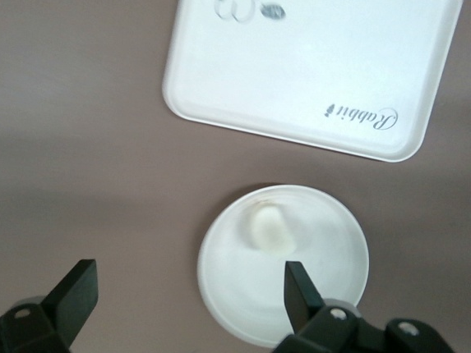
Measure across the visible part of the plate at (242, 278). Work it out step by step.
Physical size ~ 20.6 cm
Edges: (203, 299), (356, 221)
Size in the image = sqrt((356 - 203)**2 + (299 - 221)**2) = 172 px
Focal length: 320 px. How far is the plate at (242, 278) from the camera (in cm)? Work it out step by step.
Depth = focal length * physical size / size in the image = 320 * 20.6 / 172 = 38.3 cm
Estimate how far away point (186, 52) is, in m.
0.361
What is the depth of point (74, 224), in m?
0.386
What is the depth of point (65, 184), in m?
0.381
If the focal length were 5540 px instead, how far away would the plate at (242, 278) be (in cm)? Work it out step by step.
Depth = focal length * physical size / size in the image = 5540 * 20.6 / 172 = 663.5 cm
